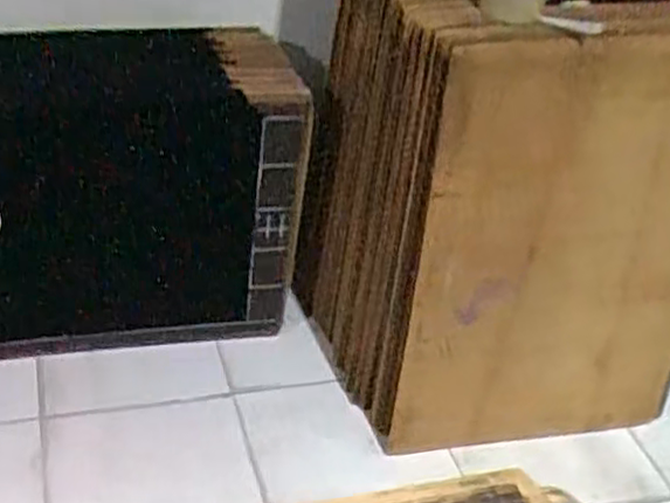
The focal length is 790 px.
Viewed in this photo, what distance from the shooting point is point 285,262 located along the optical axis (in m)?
1.746

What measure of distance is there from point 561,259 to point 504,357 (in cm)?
21.5

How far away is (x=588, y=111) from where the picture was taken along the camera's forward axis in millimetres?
1422

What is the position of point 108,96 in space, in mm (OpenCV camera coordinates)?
(-440, -301, 1497)

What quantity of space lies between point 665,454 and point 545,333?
391mm

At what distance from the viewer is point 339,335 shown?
5.947 feet

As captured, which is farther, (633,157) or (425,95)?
(633,157)

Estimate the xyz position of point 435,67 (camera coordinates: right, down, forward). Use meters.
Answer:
(0.152, -0.287, 1.298)

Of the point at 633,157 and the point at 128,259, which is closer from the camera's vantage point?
the point at 633,157

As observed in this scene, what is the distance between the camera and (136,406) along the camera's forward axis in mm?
1610

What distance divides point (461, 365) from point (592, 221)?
0.355 m

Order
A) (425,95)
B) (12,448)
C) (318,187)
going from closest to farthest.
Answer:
(425,95) < (12,448) < (318,187)

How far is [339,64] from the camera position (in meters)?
1.525

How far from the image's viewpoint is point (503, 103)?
1356 millimetres

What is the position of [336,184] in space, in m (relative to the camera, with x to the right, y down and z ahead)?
(-0.002, -0.139, 1.682)

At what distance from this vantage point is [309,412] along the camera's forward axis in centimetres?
167.9

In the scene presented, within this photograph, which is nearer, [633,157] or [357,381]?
[633,157]

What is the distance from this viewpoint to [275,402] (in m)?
1.673

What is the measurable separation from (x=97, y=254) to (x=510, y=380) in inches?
36.00

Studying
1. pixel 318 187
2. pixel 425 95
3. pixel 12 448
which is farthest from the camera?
pixel 318 187

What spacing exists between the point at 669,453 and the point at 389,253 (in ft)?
2.319

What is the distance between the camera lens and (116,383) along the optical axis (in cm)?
162.9

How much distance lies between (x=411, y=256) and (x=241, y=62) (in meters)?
0.507
